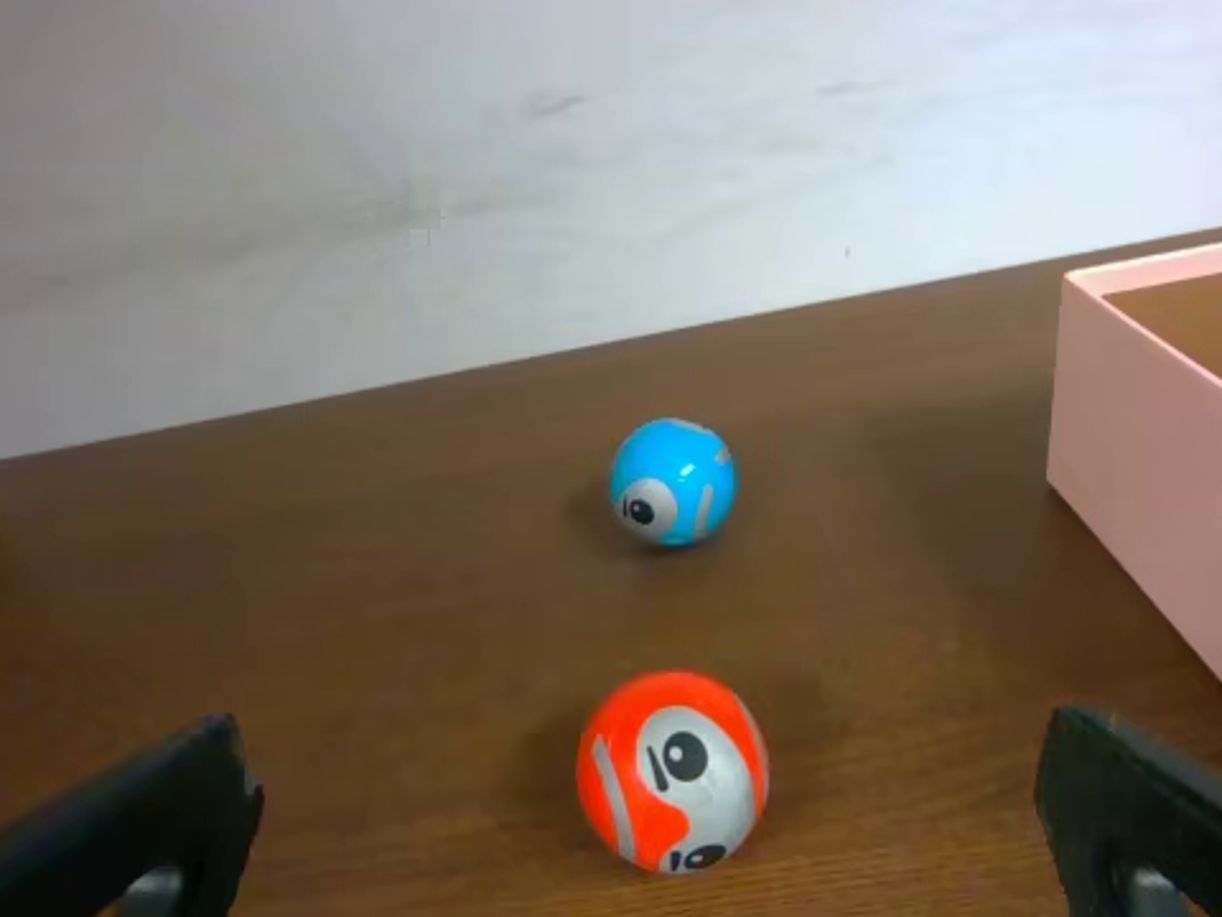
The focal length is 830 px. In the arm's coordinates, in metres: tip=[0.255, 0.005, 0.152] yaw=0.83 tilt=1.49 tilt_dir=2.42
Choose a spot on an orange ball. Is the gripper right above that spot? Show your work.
Orange ball: at (670, 747)
Spot straight below the gripper: below the picture
Gap right in the picture ≈ -0.015 m
Gap up in the picture ≈ 0.091 m
Picture right, in the arm's axes = (cos(yaw), sin(yaw)) = (cos(0.83), sin(0.83)) = (0.675, 0.738)
Picture up, in the arm's axes = (-sin(yaw), cos(yaw)) = (-0.738, 0.675)
Move = gap right * picture right + gap up * picture up = -0.015 * (0.675, 0.738) + 0.091 * (-0.738, 0.675) = (-0.077, 0.050) m
New position = tip + move = (0.255, 0.005) + (-0.077, 0.050) = (0.178, 0.055) m
Distance to move = sqrt((-0.077)^2 + 0.050^2) = 0.092 m
Lined up (within 0.02 m)? 0.092 >= 0.02, so no
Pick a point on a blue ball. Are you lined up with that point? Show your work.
Blue ball: at (670, 467)
Spot straight below the gripper: below the picture
Gap right in the picture ≈ -0.015 m
Gap up in the picture ≈ 0.251 m
Picture right, in the arm's axes = (cos(yaw), sin(yaw)) = (cos(0.83), sin(0.83)) = (0.675, 0.738)
Picture up, in the arm's axes = (-sin(yaw), cos(yaw)) = (-0.738, 0.675)
Move = gap right * picture right + gap up * picture up = -0.015 * (0.675, 0.738) + 0.251 * (-0.738, 0.675) = (-0.195, 0.158) m
New position = tip + move = (0.255, 0.005) + (-0.195, 0.158) = (0.060, 0.163) m
Distance to move = sqrt((-0.195)^2 + 0.158^2) = 0.251 m
Lined up (within 0.02 m)? 0.251 >= 0.02, so no
